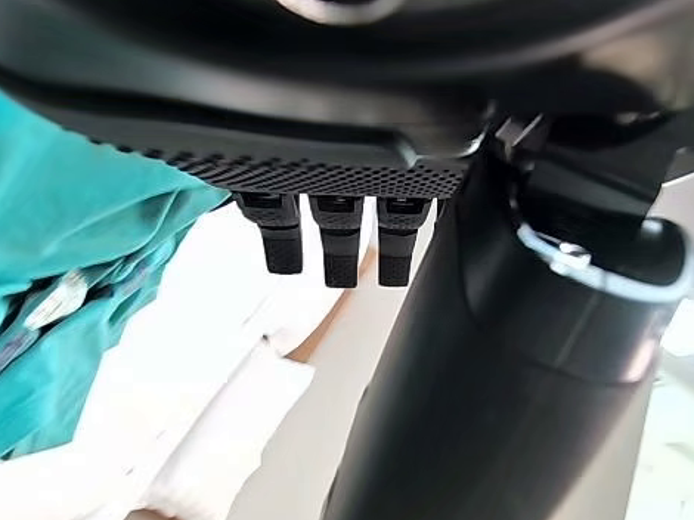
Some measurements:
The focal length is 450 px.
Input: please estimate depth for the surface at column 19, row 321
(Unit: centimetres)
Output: 27.5
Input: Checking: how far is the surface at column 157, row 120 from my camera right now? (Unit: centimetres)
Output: 6.0
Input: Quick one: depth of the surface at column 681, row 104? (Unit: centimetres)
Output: 5.2
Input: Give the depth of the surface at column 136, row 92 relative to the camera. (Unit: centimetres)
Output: 5.7
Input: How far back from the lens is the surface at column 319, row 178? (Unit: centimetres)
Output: 8.2
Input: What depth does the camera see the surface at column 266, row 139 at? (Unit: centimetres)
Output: 6.5
